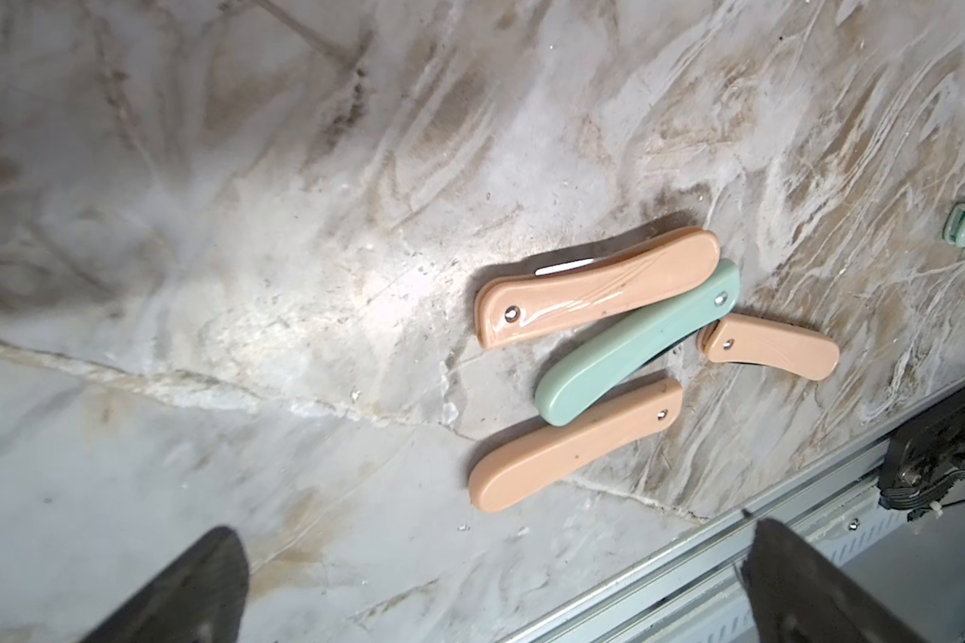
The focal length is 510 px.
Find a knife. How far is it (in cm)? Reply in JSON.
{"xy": [658, 325], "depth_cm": 19.8}
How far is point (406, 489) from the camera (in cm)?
18.6
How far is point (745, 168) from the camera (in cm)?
20.0
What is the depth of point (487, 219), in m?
0.161
